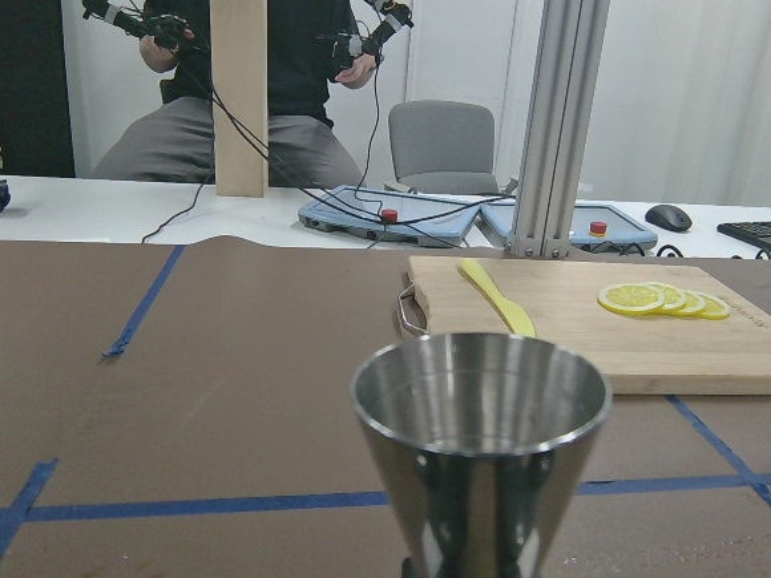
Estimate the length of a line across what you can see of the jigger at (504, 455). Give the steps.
Actual span ≈ 4.1 cm
Opposite edges: (372, 455), (586, 455)
Span in the image = 586 - 372 = 214 px
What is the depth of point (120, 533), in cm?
29.4
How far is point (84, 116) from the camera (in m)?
2.278
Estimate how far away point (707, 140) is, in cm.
268.5
